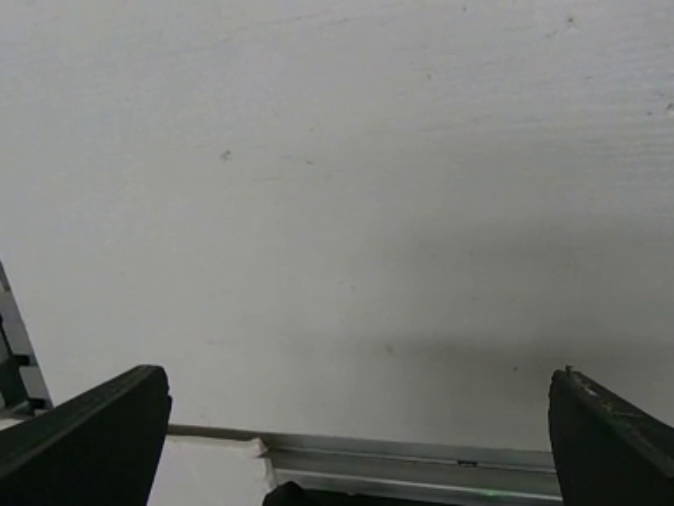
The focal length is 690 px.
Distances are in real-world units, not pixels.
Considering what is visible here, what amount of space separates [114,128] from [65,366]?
144 millimetres

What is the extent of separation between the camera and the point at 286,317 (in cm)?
30.7

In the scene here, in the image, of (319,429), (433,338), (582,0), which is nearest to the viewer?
(582,0)

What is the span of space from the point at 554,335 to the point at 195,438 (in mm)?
195

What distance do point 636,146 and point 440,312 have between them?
0.316 feet

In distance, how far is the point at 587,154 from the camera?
23.1cm

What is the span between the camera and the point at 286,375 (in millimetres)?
318

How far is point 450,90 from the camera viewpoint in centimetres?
24.5

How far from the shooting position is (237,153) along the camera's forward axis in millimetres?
290

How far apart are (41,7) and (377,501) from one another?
0.870 ft

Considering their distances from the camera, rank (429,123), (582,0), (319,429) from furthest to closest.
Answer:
(319,429) → (429,123) → (582,0)

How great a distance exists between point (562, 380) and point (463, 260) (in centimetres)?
12.9

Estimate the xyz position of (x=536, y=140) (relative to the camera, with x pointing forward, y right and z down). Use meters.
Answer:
(0.238, 0.069, -0.039)

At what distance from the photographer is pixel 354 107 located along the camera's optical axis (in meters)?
0.262

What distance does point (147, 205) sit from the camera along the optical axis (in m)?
0.319

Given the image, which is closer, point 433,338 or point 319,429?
point 433,338

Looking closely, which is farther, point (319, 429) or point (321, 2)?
point (319, 429)

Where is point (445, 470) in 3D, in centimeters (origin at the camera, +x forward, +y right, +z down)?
(29.9, 4.9, 9.7)

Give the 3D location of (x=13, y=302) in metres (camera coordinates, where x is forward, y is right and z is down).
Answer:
(0.400, -0.184, 0.028)

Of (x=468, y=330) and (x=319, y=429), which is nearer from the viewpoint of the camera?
(x=468, y=330)

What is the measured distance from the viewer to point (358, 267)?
0.930ft

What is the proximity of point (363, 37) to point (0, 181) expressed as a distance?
0.682 ft

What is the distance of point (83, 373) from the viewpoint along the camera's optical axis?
376mm
